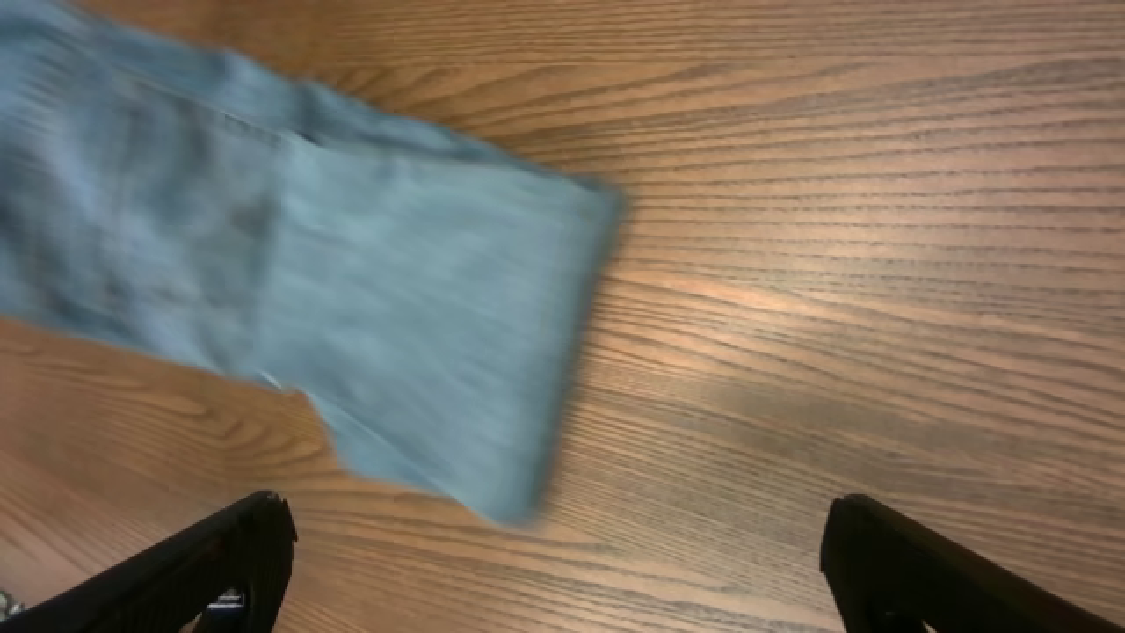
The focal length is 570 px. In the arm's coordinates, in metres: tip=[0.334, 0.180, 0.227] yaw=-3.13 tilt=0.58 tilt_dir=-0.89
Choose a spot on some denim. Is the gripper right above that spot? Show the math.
Denim: pixel (264, 231)
Spot straight below the gripper: (722, 385)
Gap right in the picture: about -0.327 m
Gap up in the picture: about 0.100 m
Picture right, in the arm's axes = (cos(yaw), sin(yaw)) = (cos(-3.13), sin(-3.13)) = (-1.000, -0.012)
Picture up, in the arm's axes = (-sin(yaw), cos(yaw)) = (0.012, -1.000)
Move = gap right * picture right + gap up * picture up = -0.327 * (-1.000, -0.012) + 0.100 * (0.012, -1.000) = (0.328, -0.096) m
Goal = tip + move = (0.334, 0.180) + (0.328, -0.096) = (0.662, 0.084) m
Distance to move = sqrt(0.328^2 + (-0.096)^2) = 0.342 m
Lined up (within 0.02 m)? 0.342 >= 0.02, so no
